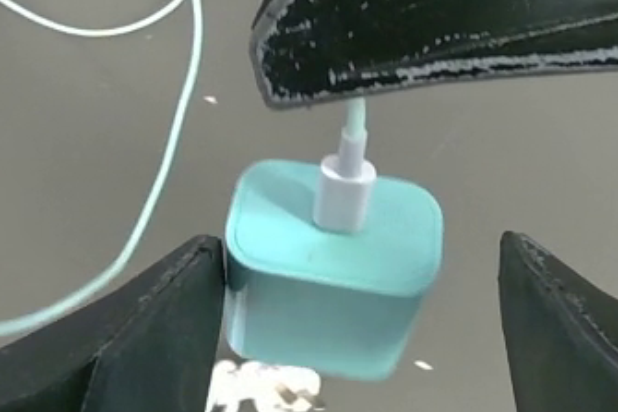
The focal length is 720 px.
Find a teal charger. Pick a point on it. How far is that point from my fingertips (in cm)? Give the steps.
Where the fingertips would meet: at (358, 253), depth: about 14.9 cm
Teal charger: at (327, 302), depth: about 13.6 cm
Ahead = object depth - fingertip depth = 13.6 - 14.9 = -1.3 cm
Right of the fingertips: about -0.6 cm
Down from the fingertips: about 0.8 cm
Distance = sqrt(ahead^2 + right^2 + down^2) = sqrt((-1.3)^2 + (-0.6)^2 + 0.8^2) = 1.6 cm
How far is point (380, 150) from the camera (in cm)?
41.2
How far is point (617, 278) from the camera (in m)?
0.410
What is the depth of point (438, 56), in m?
0.105
